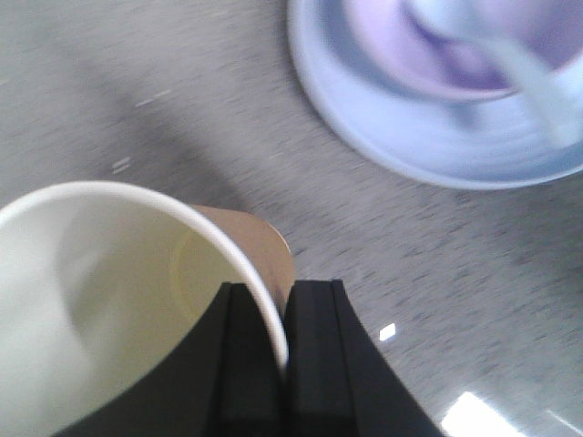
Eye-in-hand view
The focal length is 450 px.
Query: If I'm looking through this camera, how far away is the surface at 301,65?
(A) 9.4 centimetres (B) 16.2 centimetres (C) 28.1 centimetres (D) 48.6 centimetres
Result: C
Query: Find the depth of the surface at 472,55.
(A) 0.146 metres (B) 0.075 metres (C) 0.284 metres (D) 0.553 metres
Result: C
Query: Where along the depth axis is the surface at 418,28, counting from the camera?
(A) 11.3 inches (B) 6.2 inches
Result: A
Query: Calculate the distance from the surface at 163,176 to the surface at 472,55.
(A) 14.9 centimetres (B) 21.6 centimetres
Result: B
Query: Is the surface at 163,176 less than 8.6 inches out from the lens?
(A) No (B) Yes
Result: A
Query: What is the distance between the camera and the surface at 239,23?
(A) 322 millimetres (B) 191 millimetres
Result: A
